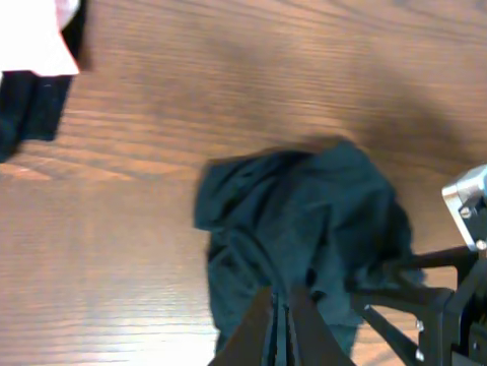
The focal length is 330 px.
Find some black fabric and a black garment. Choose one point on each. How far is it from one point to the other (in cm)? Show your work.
Black fabric: pixel (298, 211), depth ≈ 30.6 cm
Black garment: pixel (30, 102), depth ≈ 30.5 cm
Gap in the image plane ≈ 27.1 cm
Depth gap = 30.6 - 30.5 = 0.1 cm
Distance = sqrt(gap in the image plane^2 + depth gap^2) = sqrt(27.1^2 + 0.1^2) = 27.1 cm
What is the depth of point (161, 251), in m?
0.319
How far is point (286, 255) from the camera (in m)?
0.295
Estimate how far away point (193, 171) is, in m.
0.341
